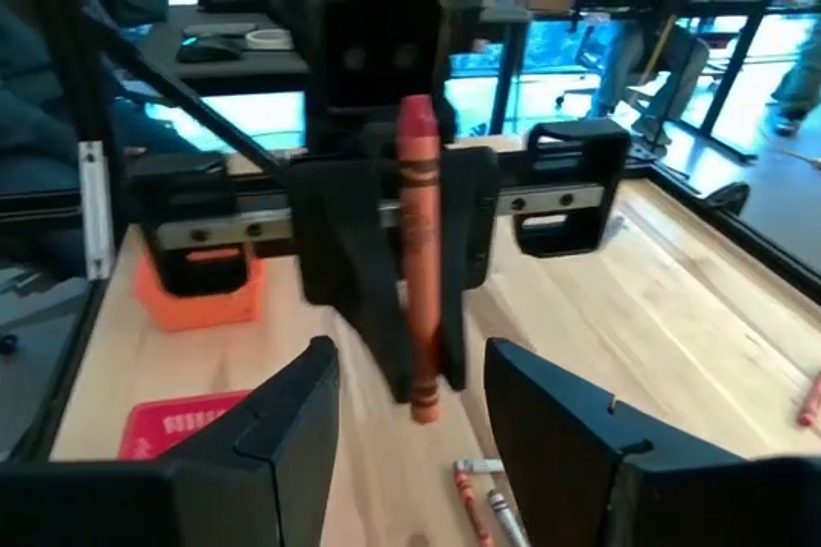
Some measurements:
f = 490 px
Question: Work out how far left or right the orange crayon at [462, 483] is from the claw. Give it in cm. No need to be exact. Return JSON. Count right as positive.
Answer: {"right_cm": 5}

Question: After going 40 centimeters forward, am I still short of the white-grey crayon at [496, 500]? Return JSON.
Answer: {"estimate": false}

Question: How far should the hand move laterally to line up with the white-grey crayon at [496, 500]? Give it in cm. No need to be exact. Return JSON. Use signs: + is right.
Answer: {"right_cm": 7}

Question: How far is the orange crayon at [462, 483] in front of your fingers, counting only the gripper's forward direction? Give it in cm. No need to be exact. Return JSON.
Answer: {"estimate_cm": 18}

